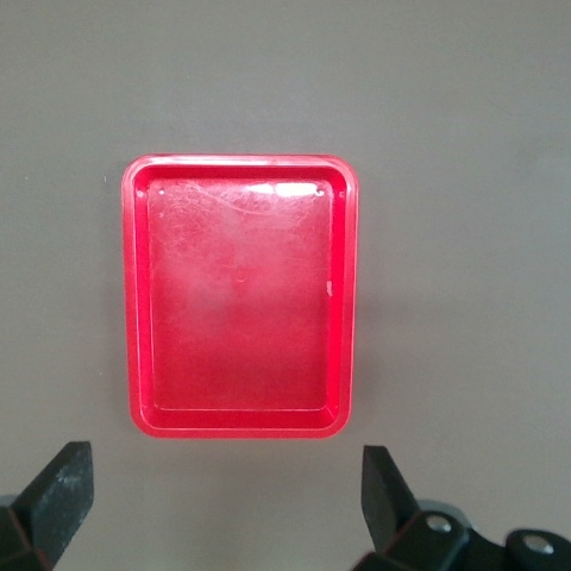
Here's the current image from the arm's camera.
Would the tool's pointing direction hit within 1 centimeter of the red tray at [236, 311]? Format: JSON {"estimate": false}
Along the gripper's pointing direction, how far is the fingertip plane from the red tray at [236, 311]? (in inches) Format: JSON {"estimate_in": 15.7}
